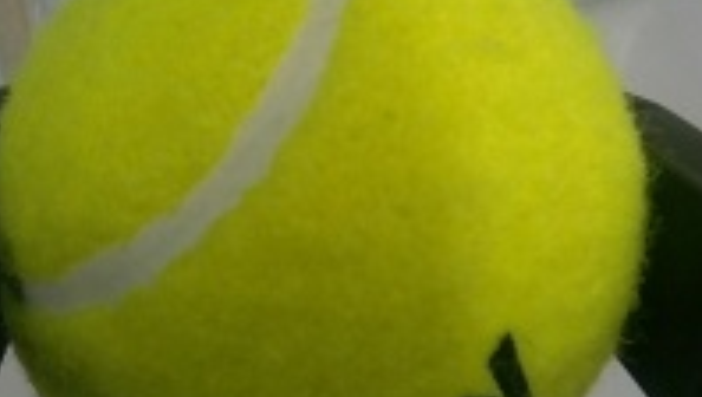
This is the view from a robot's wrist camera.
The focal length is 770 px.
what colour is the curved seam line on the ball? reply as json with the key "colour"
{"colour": "white"}
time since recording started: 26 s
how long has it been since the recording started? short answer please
26 seconds
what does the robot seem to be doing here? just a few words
gripping a tennis ball
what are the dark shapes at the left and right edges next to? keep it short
the tennis ball
What is the depth value of pixel <586, 239>, in inches? Round it.
3 in
